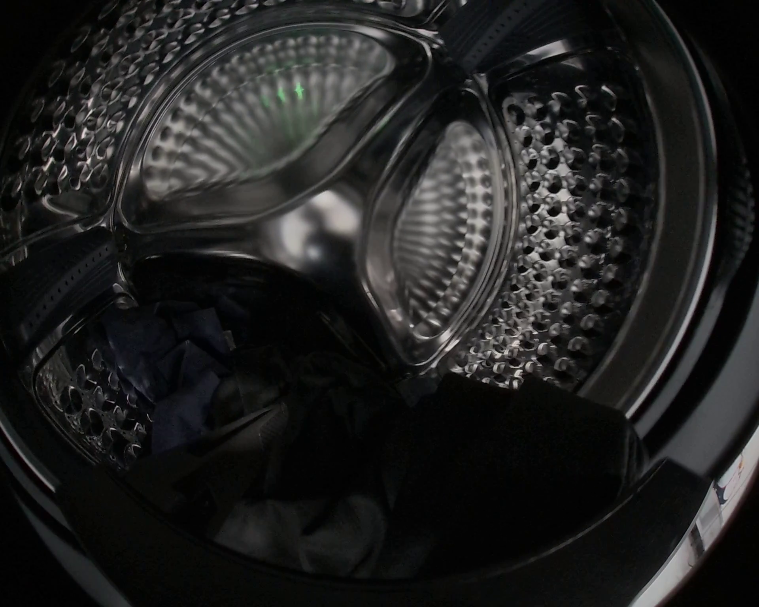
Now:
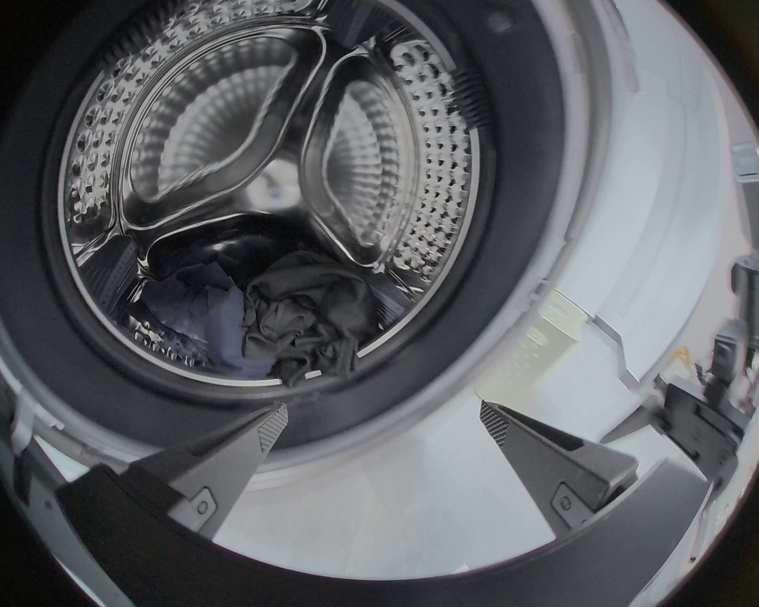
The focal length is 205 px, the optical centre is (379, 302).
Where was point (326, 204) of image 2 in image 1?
[386, 269]
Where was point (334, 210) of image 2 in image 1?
[393, 280]
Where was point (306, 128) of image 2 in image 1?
[385, 162]
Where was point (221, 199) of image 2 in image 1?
[242, 226]
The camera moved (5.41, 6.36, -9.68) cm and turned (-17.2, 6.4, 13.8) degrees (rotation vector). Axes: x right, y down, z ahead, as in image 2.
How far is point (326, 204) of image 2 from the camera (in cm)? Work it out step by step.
Same point in image 1: (386, 269)
Lens distortion: too large to triangulate
Depth ≈ 30.3 cm
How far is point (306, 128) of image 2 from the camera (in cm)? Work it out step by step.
Same point in image 1: (385, 162)
Lens distortion: too large to triangulate
Depth ≈ 21.6 cm
